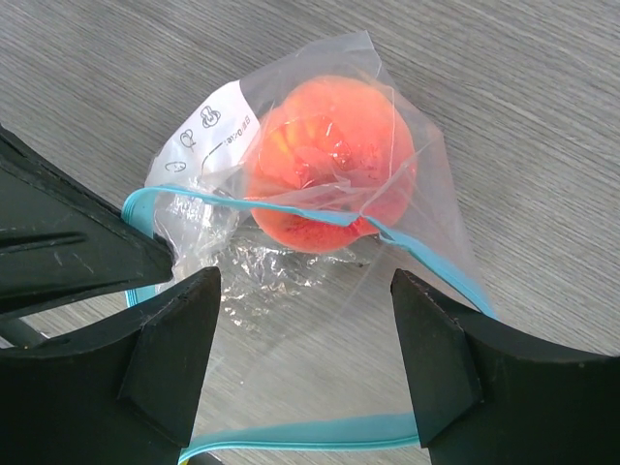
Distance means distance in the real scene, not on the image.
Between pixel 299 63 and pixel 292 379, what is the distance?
18.9 centimetres

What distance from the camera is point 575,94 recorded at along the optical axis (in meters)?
0.195

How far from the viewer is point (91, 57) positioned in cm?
24.0

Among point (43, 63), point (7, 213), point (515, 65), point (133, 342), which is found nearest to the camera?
point (133, 342)

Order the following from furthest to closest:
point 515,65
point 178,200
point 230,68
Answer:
point 230,68, point 515,65, point 178,200

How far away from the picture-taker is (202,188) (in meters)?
0.152

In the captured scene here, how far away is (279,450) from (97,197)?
0.194m

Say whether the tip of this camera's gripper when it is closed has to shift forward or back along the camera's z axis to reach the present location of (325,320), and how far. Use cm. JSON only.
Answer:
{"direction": "forward", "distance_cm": 8.1}

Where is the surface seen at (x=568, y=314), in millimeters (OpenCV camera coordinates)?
(141, 45, 206)

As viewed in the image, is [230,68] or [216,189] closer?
[216,189]

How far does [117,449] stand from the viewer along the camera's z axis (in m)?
0.077

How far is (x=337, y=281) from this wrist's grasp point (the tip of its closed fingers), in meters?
0.080

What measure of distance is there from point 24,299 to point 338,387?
17.1 cm

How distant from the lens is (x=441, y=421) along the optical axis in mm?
93

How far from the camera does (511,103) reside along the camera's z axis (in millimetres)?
200

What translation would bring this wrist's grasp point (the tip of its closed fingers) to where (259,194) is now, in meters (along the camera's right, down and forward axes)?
(-0.018, -0.033, 0.002)

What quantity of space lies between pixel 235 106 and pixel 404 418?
200mm

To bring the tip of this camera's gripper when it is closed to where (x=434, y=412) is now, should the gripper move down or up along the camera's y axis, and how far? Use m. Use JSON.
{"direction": "down", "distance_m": 0.029}

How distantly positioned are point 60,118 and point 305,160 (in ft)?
0.644

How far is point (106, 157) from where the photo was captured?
0.245m

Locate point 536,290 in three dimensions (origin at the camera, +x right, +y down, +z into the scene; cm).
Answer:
(12.4, 3.2, 20.7)

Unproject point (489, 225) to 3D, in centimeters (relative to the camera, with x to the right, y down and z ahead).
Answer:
(9.8, -0.4, 20.8)

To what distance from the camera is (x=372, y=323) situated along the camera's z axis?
0.225 m

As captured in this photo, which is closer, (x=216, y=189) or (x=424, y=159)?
(x=216, y=189)

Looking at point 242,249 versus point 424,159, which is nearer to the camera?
point 424,159

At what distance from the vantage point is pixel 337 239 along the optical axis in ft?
0.512
